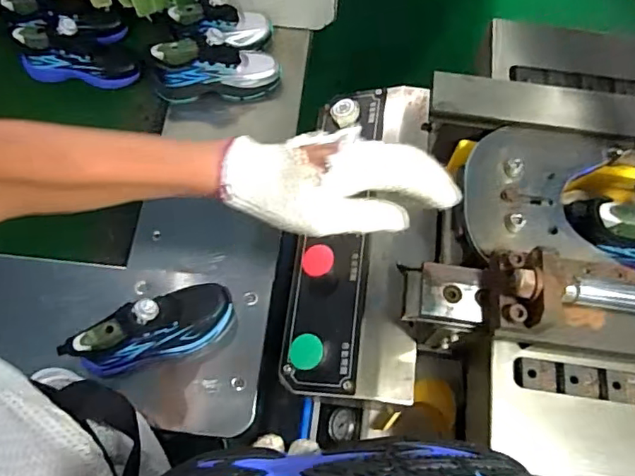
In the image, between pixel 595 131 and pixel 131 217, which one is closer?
pixel 595 131

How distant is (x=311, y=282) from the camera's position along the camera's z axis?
0.641 meters

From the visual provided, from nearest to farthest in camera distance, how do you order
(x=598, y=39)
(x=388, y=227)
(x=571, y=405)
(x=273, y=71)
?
(x=388, y=227)
(x=571, y=405)
(x=598, y=39)
(x=273, y=71)

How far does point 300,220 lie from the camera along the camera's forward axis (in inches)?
16.22

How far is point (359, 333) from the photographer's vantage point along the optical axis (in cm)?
61.6

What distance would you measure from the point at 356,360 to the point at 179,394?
32.5 cm

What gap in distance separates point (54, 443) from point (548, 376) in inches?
17.66

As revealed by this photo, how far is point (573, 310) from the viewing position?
493mm

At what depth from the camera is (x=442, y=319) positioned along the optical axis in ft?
1.653

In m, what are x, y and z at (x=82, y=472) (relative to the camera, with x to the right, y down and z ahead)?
(-0.198, 0.198, 0.451)

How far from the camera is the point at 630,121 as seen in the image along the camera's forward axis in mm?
590

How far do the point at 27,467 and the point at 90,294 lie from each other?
47.4 cm

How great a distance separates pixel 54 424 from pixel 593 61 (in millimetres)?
720

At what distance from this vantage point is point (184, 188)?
43.0 centimetres

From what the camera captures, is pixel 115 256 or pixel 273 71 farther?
pixel 273 71

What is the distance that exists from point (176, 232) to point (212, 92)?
0.273m

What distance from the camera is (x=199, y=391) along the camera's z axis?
2.594 ft

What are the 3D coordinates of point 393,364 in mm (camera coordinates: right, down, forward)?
(85, 140, 596)

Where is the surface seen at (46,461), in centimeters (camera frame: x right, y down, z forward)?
(-21.1, 17.4, 41.6)

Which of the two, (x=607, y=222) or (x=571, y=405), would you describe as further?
(x=607, y=222)

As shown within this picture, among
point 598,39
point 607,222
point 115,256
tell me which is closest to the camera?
point 607,222

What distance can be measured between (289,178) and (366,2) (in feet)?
6.998

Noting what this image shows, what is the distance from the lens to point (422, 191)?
404mm
